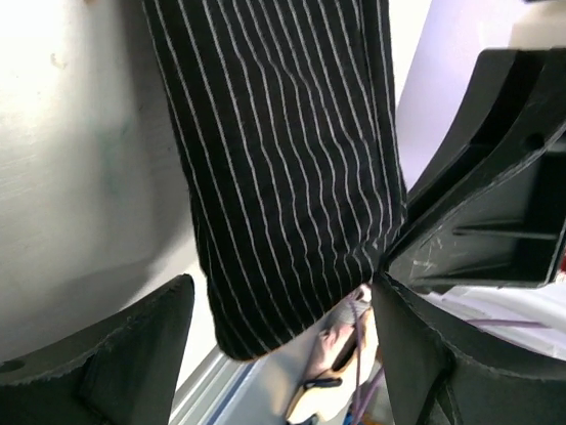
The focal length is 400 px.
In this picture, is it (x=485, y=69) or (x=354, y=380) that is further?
(x=354, y=380)

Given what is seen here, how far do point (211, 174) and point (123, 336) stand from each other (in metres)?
0.045

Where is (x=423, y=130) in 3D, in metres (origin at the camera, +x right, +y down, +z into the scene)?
(0.257, -0.150, 0.717)

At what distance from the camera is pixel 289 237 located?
12.1 cm

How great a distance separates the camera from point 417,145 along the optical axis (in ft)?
2.402

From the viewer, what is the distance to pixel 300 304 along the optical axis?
13.0 cm

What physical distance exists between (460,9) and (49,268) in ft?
2.313

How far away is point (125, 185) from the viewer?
0.121m

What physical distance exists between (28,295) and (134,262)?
38 millimetres

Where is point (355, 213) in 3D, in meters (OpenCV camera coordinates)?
(0.024, 0.000, 0.132)

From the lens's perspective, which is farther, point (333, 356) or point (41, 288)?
point (333, 356)

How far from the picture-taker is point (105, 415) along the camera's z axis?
8.3 centimetres

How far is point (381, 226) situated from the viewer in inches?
5.48

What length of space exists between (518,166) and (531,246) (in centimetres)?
4.1

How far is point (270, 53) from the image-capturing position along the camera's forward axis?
0.352ft

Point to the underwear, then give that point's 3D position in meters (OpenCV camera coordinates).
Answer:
(277,147), at (-0.001, -0.018, 0.113)

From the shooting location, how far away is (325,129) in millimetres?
120

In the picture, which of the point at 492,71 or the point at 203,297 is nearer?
the point at 492,71
